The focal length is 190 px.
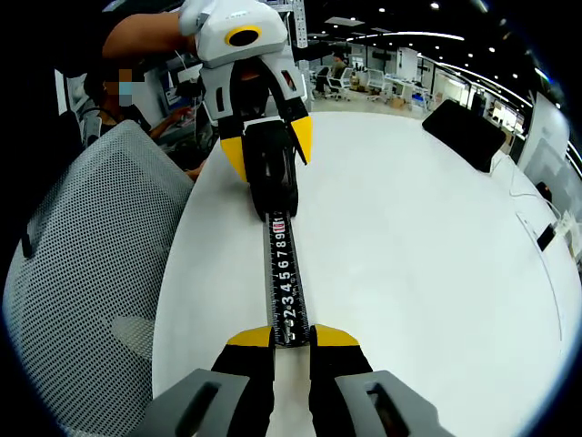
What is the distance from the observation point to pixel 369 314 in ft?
0.421

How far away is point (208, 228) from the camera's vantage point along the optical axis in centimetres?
19.9

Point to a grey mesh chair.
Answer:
[83, 264]

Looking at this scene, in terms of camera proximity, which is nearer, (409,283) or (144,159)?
(409,283)

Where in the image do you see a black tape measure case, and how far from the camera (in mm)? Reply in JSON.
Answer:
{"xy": [275, 174], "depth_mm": 169}

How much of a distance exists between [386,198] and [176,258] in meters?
0.247

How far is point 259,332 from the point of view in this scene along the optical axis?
0.089 m

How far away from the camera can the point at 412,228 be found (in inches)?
6.99

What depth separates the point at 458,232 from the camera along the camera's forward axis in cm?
16.7

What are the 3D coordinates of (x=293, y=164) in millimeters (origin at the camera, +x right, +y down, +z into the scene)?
(0, -62, 173)

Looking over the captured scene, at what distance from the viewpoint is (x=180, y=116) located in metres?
0.833

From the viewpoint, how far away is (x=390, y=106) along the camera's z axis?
274.8 centimetres

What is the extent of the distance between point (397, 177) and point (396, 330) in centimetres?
20.2

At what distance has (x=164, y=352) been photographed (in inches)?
4.35

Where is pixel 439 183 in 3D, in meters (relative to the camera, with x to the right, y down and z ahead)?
(0.226, -0.073, 0.228)

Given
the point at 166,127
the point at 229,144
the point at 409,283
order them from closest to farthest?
the point at 409,283
the point at 229,144
the point at 166,127

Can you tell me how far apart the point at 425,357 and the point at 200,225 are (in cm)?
25.5

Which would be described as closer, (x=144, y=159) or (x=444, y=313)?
(x=444, y=313)

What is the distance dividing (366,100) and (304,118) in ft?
12.983
